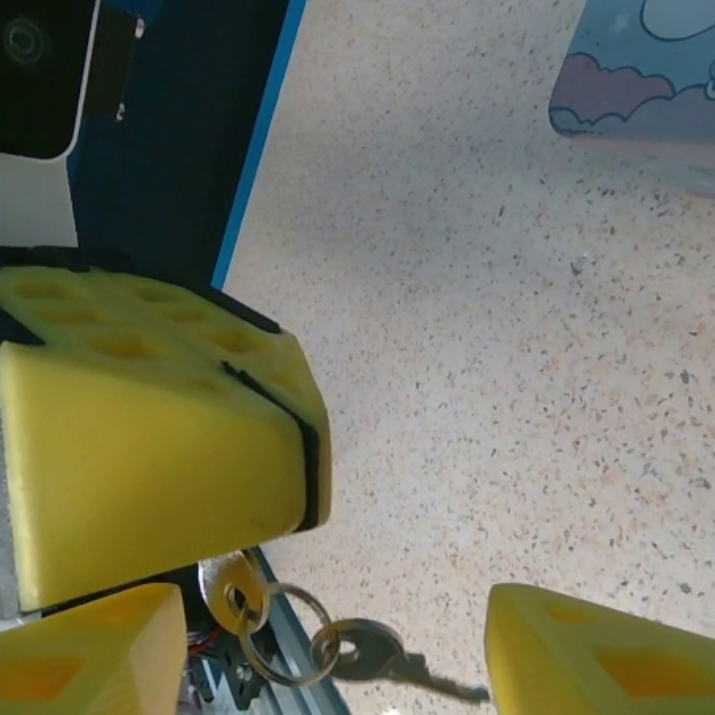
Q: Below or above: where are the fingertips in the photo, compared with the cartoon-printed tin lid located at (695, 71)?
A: below
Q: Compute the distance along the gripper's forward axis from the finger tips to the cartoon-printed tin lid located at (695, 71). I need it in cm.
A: 11.0
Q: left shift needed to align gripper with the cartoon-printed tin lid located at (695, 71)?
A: nope
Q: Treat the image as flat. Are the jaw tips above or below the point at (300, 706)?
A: above
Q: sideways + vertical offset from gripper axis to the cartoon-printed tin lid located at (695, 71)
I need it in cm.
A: 9.4 right, 7.5 up
